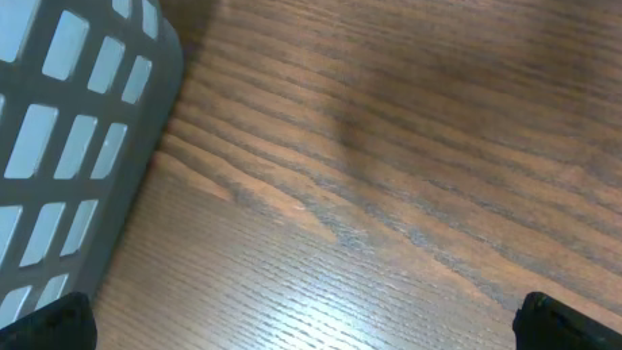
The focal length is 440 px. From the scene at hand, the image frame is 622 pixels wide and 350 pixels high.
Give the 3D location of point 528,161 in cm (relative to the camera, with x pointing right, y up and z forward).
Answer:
(9.7, 0.6, 19.9)

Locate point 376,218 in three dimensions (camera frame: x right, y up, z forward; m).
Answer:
(0.031, -0.021, 0.212)

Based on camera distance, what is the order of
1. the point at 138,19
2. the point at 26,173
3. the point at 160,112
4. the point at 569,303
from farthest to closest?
the point at 160,112
the point at 569,303
the point at 138,19
the point at 26,173

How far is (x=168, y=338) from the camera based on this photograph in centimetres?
23.0

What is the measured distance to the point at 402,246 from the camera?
0.208 meters

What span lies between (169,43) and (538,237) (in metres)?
0.190

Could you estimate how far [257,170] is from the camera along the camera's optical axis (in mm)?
225

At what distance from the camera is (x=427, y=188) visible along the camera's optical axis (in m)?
0.207

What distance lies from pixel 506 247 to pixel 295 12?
15.3 cm

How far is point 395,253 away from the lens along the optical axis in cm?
20.9

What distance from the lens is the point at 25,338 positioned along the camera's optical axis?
0.076 meters

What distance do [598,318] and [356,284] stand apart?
0.339 ft

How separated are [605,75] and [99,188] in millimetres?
227

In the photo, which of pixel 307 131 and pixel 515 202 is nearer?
pixel 515 202

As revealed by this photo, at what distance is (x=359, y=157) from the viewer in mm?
215

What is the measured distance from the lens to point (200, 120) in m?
0.233

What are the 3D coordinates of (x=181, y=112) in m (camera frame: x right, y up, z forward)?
(-0.070, 0.034, 0.236)

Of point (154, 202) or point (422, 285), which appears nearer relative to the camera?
point (422, 285)

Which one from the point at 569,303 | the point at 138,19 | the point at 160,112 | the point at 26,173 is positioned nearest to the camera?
the point at 26,173

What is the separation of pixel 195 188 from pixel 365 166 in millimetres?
90

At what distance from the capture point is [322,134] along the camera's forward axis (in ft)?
0.719

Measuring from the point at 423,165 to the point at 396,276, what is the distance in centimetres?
5.4

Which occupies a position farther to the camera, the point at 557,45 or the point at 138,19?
the point at 557,45
